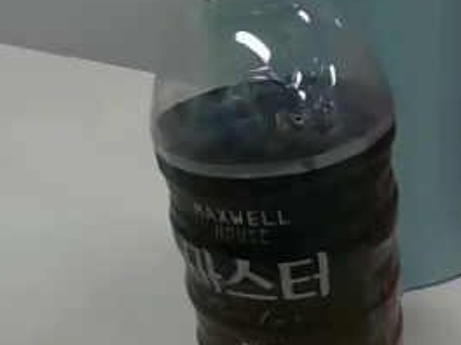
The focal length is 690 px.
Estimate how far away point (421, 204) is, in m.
0.286
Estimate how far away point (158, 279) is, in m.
0.341
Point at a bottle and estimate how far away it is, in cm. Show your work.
Location: (280, 197)
Opposite edges: (167, 192), (391, 155)
Apparent span = sqrt((391 - 167)^2 + (192 - 155)^2) = 227 px
Actual span ≈ 6.1 cm
Depth = focal length * actual span / apparent span = 690 * 6.1 / 227 = 18.5 cm
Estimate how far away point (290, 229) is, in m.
0.175
